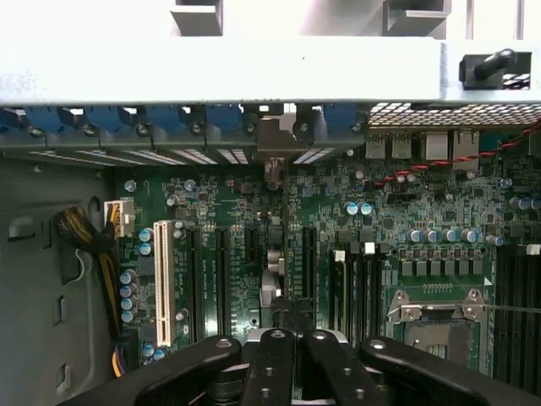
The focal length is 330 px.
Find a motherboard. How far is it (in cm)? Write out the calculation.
Pixel: (393, 258)
Endpoints: (119, 251), (508, 263)
Size in pixels = sqrt((508 - 119)^2 + (263 - 251)^2) = 389 px
Actual size ≈ 28.0 cm
Depth = focal length * actual size / size in pixels = 330 * 28.0 / 389 = 23.8 cm
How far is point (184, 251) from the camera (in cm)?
23.4
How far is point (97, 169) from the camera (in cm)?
21.9
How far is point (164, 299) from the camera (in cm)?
22.6
